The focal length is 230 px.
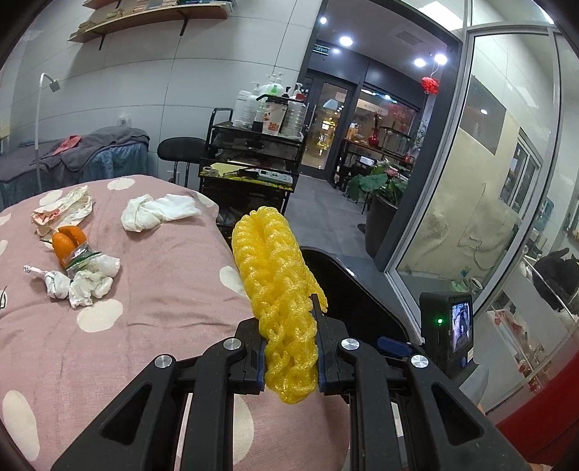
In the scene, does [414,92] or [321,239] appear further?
[414,92]

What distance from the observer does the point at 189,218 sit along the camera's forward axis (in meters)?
0.34

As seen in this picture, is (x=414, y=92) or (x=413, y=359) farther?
(x=414, y=92)

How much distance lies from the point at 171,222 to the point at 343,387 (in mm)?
324

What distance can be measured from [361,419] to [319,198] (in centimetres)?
340.0

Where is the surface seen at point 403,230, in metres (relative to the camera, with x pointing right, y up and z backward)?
(0.825, 0.040, -1.502)

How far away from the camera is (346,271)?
17.10 inches

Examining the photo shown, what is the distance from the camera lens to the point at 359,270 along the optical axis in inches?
66.55

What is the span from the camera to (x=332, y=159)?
423.8 cm

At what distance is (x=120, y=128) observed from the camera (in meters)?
0.86

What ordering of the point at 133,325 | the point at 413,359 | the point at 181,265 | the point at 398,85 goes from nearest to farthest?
1. the point at 413,359
2. the point at 133,325
3. the point at 181,265
4. the point at 398,85

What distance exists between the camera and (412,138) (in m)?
3.88

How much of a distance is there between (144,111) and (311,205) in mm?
2351

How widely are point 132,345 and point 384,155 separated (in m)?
4.51

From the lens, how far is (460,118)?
1049 millimetres

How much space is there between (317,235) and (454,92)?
1.82 metres

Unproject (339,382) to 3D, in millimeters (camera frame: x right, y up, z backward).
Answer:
(16, -48, -62)

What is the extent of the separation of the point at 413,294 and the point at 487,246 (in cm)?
115.6

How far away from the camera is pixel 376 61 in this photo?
3.22 m

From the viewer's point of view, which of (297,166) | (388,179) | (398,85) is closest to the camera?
(297,166)

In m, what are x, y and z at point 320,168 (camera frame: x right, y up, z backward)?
(0.610, 1.334, -4.366)

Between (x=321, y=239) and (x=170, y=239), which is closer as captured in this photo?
(x=170, y=239)

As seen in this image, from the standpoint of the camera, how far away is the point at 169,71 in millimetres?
914
